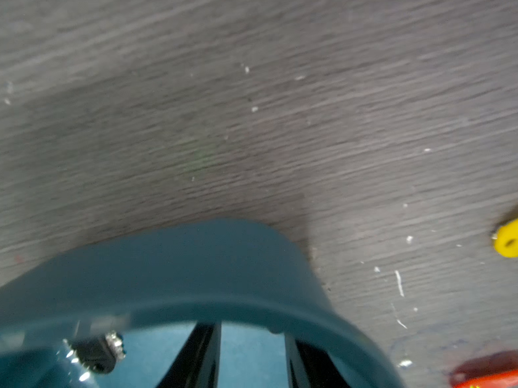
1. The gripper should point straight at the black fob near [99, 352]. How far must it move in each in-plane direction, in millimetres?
left 87; down 38
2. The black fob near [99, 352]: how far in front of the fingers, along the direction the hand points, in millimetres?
7
